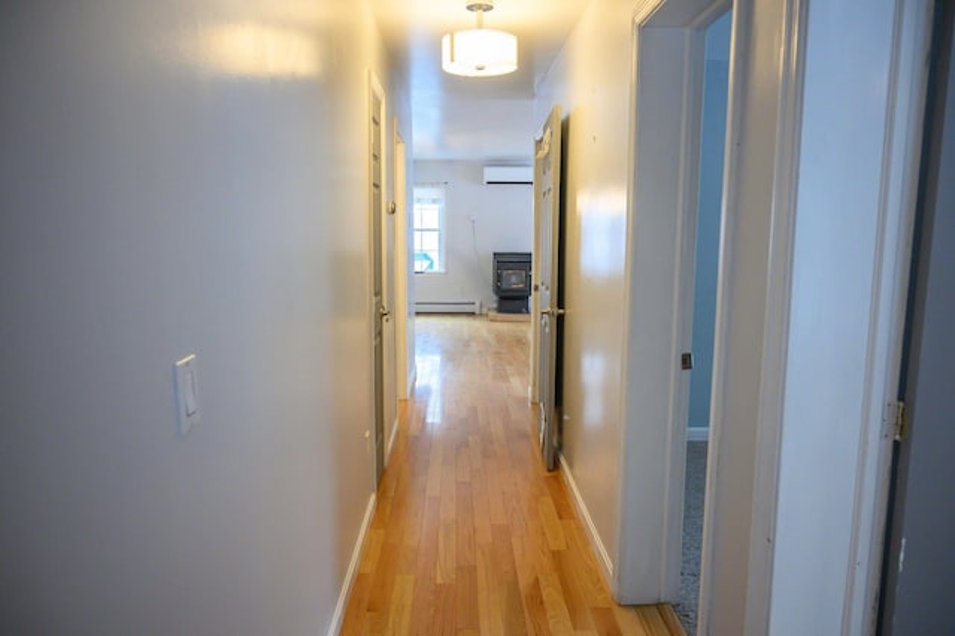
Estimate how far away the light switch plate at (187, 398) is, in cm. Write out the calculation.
Edges: (184, 356), (189, 429)
Actual span ≈ 11.1 cm
Span in pixels = √((189 − 184)² + (429 − 356)²) = 73 px
Focal length ≈ 620 px
Depth = focal length × actual span ÷ span in pixels = 620 × 11.1 ÷ 73 = 94.3 cm
